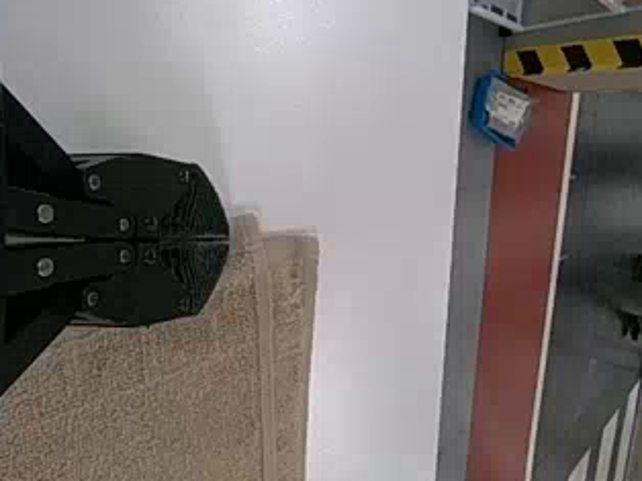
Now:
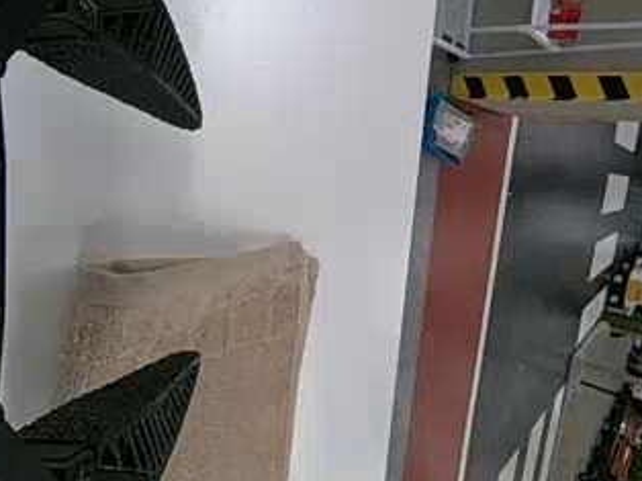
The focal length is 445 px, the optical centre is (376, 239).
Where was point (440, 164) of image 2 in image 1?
[495, 147]
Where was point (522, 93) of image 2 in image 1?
[584, 63]
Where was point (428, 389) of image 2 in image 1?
[489, 386]
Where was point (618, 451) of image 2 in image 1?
out of view
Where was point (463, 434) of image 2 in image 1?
[528, 433]
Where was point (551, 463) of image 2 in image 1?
[626, 464]
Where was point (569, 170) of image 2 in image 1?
[639, 149]
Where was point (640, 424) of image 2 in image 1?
out of view
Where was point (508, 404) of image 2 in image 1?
[576, 401]
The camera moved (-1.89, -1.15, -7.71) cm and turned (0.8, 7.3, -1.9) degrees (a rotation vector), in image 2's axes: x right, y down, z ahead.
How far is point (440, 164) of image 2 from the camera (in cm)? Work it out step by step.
In image 1: (495, 147)
Lens distortion: small
With the camera's turn undone = (495, 147) rotated by (-0.8, -7.3, 1.9) degrees = (438, 159)
Disparity in y = 159 - 164 = -5 px, too small to triangulate
Estimated depth ≈ 212.1 cm
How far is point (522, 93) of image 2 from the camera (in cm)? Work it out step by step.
In image 1: (584, 63)
Lens distortion: small
With the camera's turn undone = (584, 63) rotated by (-0.8, -7.3, 1.9) degrees = (523, 84)
Disparity in y = 84 - 93 = -9 px, too small to triangulate
Estimated depth ≈ 186.4 cm
